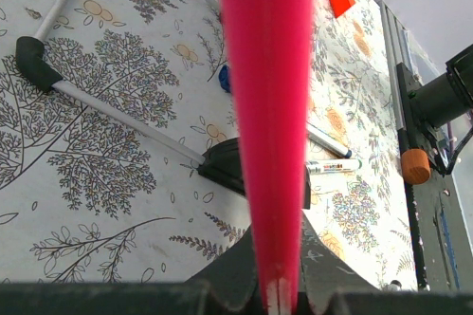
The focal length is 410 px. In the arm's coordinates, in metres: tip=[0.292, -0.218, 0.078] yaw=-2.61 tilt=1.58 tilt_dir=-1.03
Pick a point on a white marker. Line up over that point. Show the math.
White marker: at (334, 166)
Spot straight below the gripper: (176, 279)
Offset right in the image ≈ 0.121 m
Offset up in the image ≈ 0.139 m
Image right, in the arm's axes = (cos(yaw), sin(yaw)) = (cos(-2.61), sin(-2.61)) = (-0.862, -0.507)
Image up, in the arm's axes = (-sin(yaw), cos(yaw)) = (0.507, -0.862)
Move = offset right × image right + offset up × image up = 0.121 × (-0.862, -0.507) + 0.139 × (0.507, -0.862) = (-0.034, -0.181) m
Goal = tip + move = (0.292, -0.218) + (-0.034, -0.181) = (0.258, -0.399) m
Length of the move = √((-0.034)² + (-0.181)²) = 0.184 m
Already lined up (within 0.02 m)? 0.184 ≥ 0.02, so no
